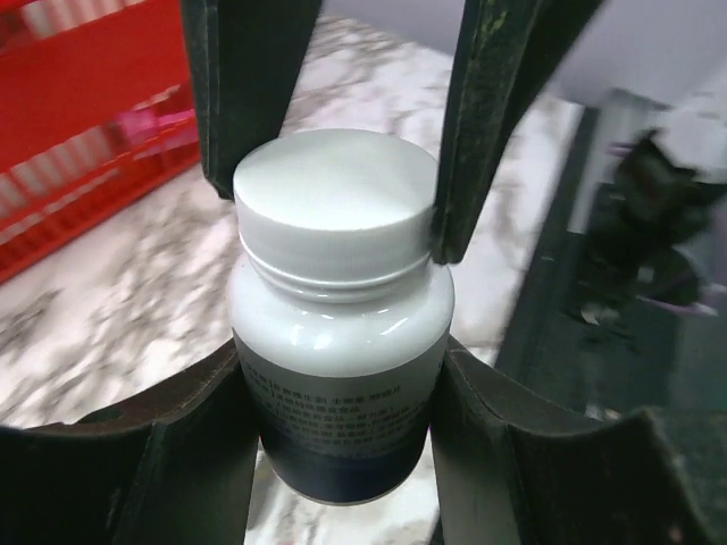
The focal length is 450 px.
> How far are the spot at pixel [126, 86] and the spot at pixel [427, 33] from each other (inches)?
19 inches
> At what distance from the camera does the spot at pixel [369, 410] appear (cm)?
9 centimetres
